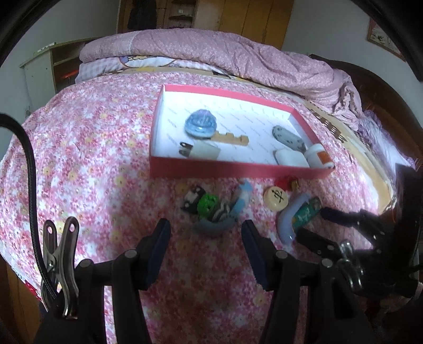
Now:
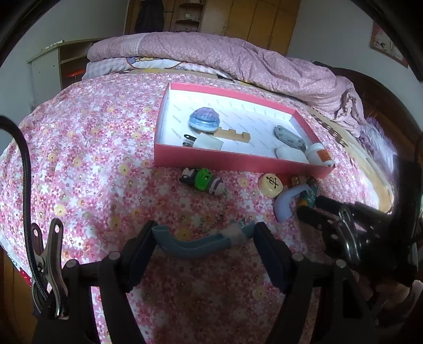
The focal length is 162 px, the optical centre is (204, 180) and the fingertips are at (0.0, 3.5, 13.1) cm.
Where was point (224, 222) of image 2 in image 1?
[224, 233]
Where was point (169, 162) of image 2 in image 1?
[166, 173]
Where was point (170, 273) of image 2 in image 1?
[173, 286]
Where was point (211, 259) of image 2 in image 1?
[211, 270]
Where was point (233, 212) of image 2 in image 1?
[233, 223]
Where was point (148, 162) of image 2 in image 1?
[145, 172]
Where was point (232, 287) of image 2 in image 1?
[233, 296]
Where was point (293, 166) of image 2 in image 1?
[293, 170]
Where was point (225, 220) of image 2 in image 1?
[225, 231]
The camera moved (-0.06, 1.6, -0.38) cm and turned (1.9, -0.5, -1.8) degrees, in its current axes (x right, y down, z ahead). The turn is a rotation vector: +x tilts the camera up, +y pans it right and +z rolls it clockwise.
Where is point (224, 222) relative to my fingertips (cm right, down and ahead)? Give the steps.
Same point in image 1: (224, 233)
Lens distortion: small
With the camera's turn undone = (224, 233) rotated by (-1.9, 0.5, 1.8) degrees = (224, 240)
Shift in y = 240 − 222 = 18 px
Pixels from centre = 240 − 180 = 60 px
Depth = (focal length × move down − pixels from centre × move ahead) ÷ shift = (162 × 1.6 − 60 × (-0.38)) ÷ 18 = (259.2 − (-22.8)) ÷ 18 = 282 ÷ 18 = 15.7 cm
Right of the camera = (x − centre x) × depth ÷ focal length = (224 − 204) × 15.7 ÷ 162 = 1.9 cm
Down from the camera = (y − centre y) × depth ÷ focal length = (222 − 180) × 15.7 ÷ 162 = 4.1 cm
Offset = (right, down, depth) − fingertips = (1.9, 4.1, 15.7) − (0.0, 3.5, 13.1) = (1.9, 0.6, 2.6) cm
Between the fingers? no
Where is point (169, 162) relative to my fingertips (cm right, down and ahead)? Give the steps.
Same point in image 1: (166, 173)
Lens distortion: too large to triangulate
Estimated depth ≈ 16.9 cm
Right of the camera = (x − centre x) × depth ÷ focal length = (169 − 204) × 16.9 ÷ 162 = -3.7 cm
Down from the camera = (y − centre y) × depth ÷ focal length = (162 − 180) × 16.9 ÷ 162 = -1.9 cm
Offset = (right, down, depth) − fingertips = (-3.7, -1.9, 16.9) − (0.0, 3.5, 13.1) = (-3.7, -5.4, 3.8) cm
Between the fingers? no
